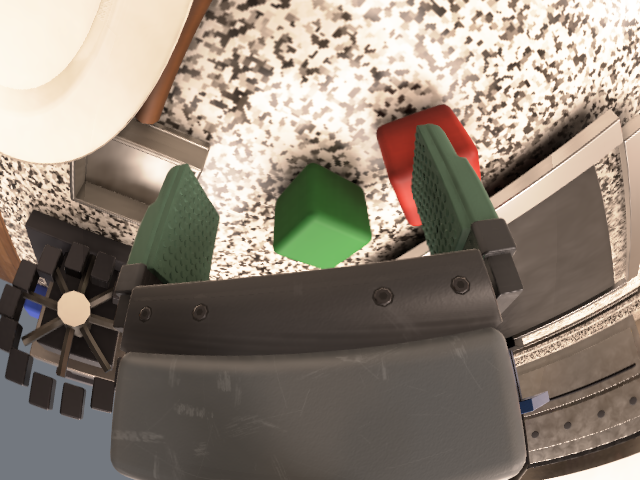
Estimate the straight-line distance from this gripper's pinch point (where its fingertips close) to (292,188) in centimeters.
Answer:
7.3

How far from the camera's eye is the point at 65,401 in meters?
0.141

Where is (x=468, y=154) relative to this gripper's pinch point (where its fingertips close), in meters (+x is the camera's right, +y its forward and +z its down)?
(0.080, 0.004, -0.014)

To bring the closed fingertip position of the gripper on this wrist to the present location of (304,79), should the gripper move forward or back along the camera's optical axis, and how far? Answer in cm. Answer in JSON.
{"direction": "forward", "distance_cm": 1.9}

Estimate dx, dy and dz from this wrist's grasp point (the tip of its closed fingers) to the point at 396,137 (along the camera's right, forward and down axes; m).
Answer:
(0.049, 0.030, -0.029)

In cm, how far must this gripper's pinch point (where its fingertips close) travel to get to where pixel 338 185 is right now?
7.0

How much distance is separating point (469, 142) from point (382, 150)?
4.9 centimetres

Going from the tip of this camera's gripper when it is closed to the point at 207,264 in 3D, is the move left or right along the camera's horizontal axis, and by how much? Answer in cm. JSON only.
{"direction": "left", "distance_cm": 4.3}

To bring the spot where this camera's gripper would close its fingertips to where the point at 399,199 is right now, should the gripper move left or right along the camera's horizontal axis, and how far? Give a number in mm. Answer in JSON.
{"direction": "right", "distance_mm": 50}

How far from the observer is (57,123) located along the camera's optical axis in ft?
0.385

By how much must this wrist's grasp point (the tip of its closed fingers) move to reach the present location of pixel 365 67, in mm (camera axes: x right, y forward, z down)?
(31, 14, -64)

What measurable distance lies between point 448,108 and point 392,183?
0.060 m

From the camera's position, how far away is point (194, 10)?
0.096m

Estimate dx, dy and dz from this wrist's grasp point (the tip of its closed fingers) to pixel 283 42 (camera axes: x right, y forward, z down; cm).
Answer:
(-1.2, 0.1, -7.1)

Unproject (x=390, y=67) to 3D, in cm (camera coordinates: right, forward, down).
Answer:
(3.8, 14.2, -9.3)

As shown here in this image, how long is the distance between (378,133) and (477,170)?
0.062 meters

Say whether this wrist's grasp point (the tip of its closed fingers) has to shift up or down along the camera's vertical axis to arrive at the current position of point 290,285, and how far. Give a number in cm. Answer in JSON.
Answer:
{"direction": "down", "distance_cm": 3.9}

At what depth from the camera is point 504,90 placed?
14.7 centimetres

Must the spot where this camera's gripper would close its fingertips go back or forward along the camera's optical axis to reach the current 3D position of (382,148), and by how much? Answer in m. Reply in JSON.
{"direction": "forward", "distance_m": 0.033}

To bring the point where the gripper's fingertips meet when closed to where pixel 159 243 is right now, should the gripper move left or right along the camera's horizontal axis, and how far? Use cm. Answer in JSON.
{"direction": "left", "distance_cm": 4.8}
